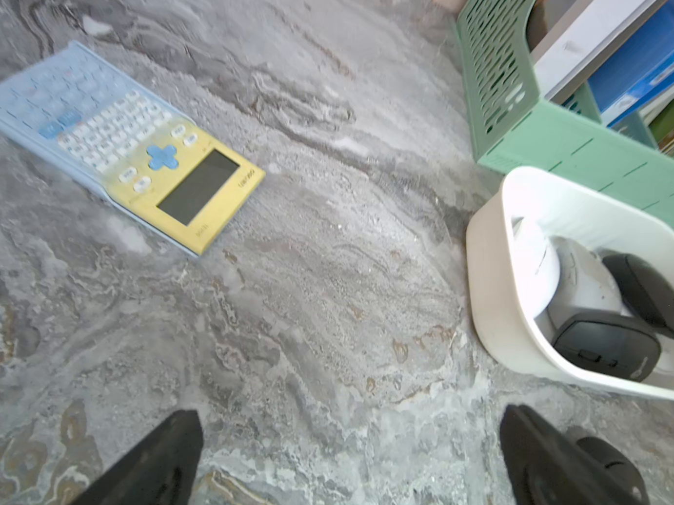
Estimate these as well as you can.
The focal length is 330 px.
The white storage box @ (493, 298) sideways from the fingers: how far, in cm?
10.8 centimetres right
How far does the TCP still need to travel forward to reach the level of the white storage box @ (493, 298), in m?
approximately 0.139 metres
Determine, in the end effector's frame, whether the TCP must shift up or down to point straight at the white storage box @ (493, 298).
down
